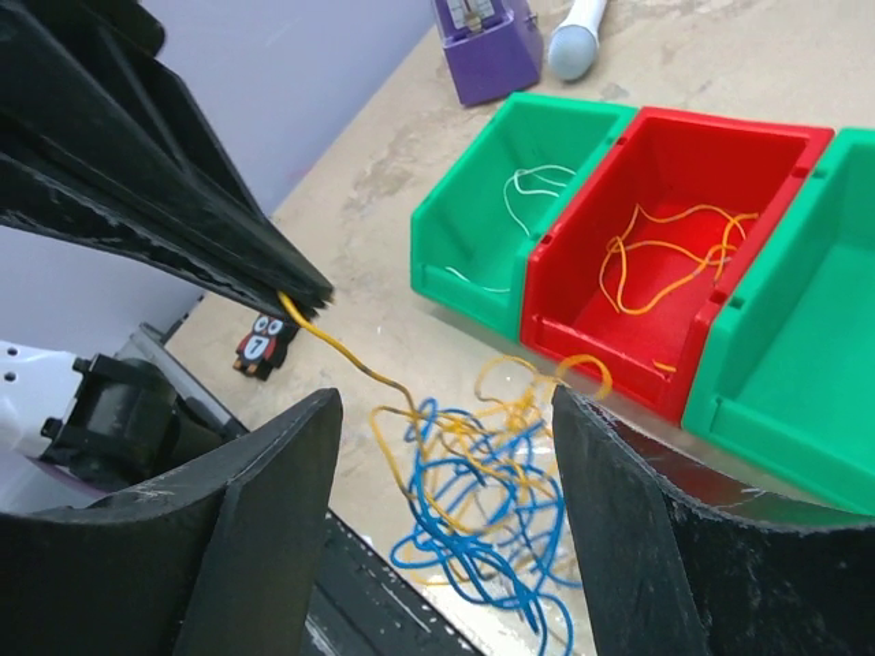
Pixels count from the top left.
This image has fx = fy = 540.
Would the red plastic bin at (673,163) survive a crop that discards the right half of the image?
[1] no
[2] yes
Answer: [1] no
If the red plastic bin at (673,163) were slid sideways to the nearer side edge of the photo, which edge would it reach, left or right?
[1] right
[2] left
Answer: [1] right
